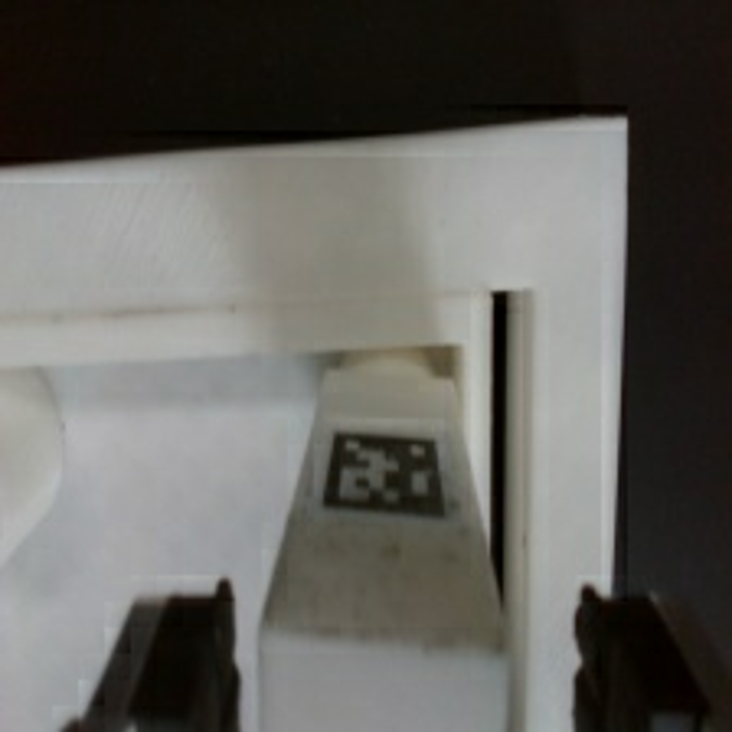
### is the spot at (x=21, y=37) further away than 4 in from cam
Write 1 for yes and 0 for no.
1

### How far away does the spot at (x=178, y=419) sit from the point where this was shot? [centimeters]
Around 15.4 cm.

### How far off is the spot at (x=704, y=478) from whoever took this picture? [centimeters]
Around 15.2 cm.

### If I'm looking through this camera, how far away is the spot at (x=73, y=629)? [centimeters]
Around 16.7 cm.

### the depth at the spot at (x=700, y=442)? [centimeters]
Around 15.1 cm.

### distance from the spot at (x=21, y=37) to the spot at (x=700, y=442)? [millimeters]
Around 203 mm.

